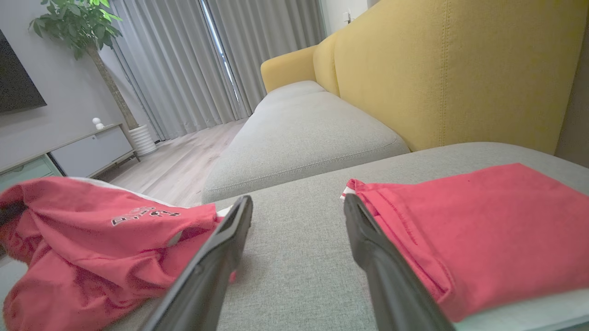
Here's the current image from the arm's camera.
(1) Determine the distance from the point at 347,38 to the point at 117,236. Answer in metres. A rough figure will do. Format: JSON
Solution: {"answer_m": 1.13}
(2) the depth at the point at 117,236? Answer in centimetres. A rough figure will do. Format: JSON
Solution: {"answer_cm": 22}
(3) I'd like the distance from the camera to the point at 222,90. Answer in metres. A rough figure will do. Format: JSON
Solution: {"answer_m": 3.36}
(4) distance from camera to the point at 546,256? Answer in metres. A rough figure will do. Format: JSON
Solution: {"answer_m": 0.14}
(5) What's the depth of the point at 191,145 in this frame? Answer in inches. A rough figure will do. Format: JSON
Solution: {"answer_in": 109}
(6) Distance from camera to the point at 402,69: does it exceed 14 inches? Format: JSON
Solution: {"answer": true}
